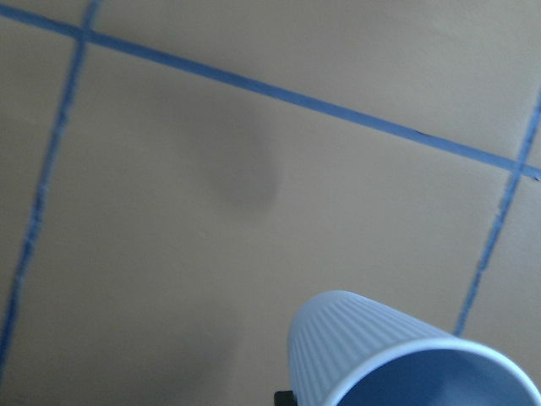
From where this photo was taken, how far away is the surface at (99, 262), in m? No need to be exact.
~0.34 metres

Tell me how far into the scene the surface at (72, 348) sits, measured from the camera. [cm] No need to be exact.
~35 centimetres

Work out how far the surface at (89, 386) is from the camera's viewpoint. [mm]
~356 millimetres

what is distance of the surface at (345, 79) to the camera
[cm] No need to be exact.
~34 centimetres

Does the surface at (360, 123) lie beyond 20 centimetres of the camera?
yes

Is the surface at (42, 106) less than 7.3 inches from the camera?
no

